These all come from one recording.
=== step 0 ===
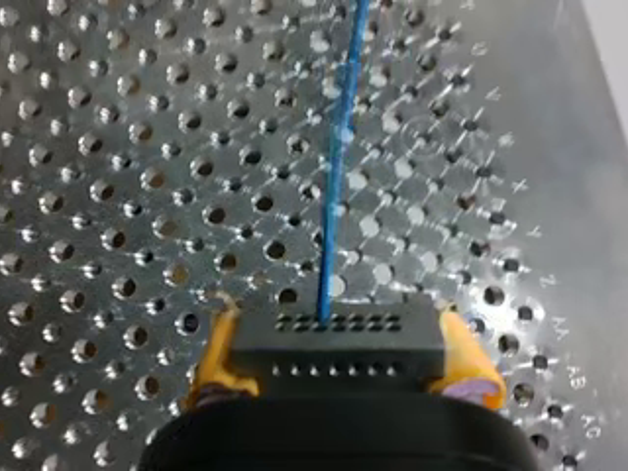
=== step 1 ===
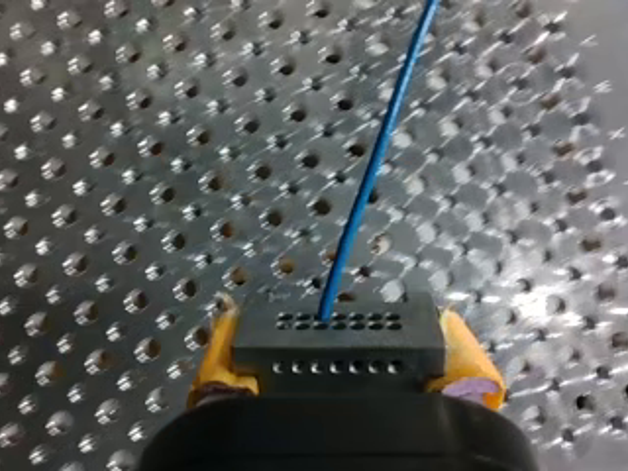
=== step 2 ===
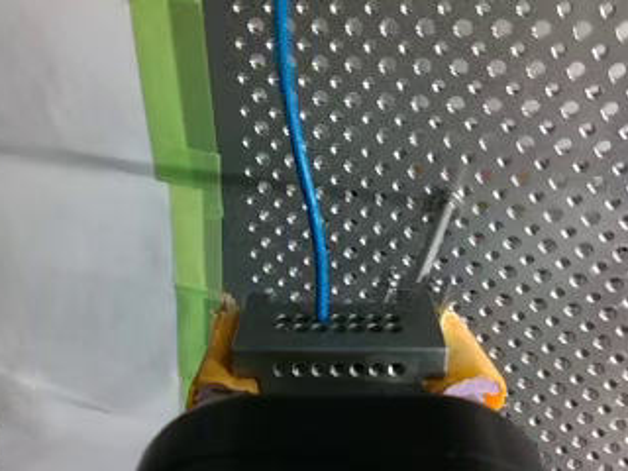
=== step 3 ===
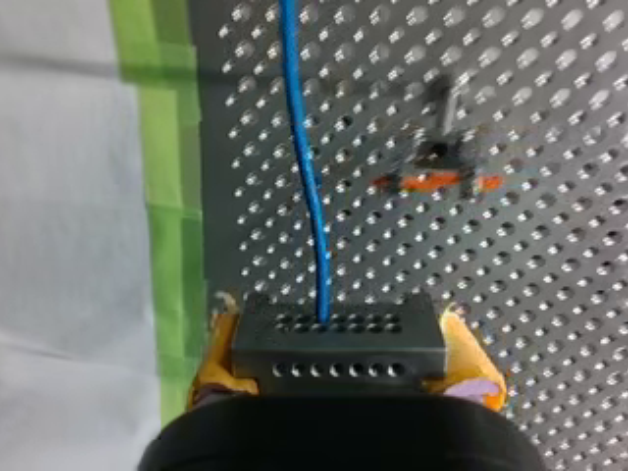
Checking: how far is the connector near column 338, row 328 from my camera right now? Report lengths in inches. Its depth is about 5.0 inches.
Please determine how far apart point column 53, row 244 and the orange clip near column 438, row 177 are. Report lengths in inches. Looks like 11.7 inches.
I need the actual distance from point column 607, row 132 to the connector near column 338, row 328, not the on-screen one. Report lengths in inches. Somewhere around 10.3 inches.
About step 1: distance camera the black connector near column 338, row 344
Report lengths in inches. About 4.7 inches.
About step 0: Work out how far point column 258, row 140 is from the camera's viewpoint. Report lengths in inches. About 9.5 inches.
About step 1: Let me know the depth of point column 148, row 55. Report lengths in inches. It's roughly 9.7 inches from the lens.
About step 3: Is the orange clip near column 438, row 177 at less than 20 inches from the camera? Yes
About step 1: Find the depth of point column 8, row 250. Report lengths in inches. About 9.4 inches.
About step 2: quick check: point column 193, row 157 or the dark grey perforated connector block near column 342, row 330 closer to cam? The nearer one is the dark grey perforated connector block near column 342, row 330.
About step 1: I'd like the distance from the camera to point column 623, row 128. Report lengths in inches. It's roughly 9.3 inches from the lens.
